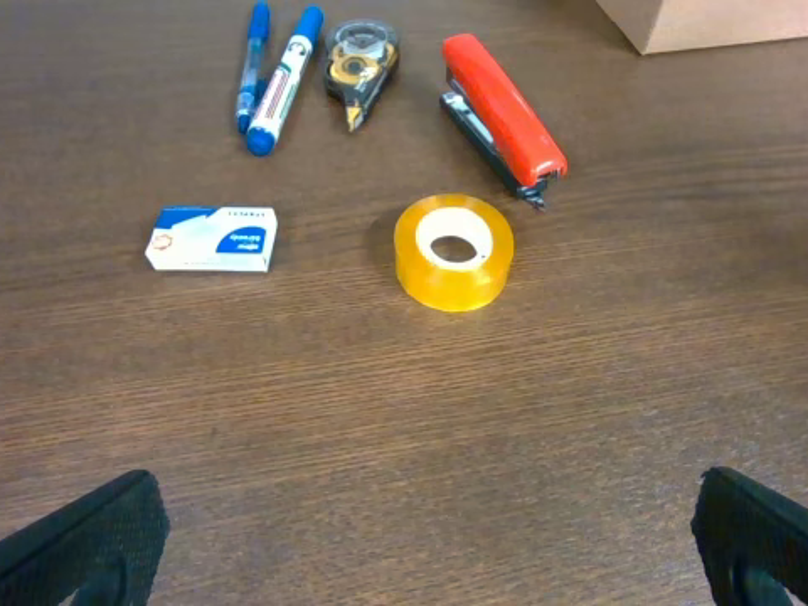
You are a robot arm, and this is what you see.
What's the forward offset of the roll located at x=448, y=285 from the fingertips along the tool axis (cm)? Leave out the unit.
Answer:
14.4
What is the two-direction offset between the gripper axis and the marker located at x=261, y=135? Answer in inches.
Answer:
3.6 to the left; 1.0 up
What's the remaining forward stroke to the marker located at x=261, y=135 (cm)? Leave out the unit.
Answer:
22.7
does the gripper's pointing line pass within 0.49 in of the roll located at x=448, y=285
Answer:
nope
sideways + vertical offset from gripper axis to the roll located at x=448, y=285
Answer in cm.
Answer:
0.5 to the right; 2.4 down
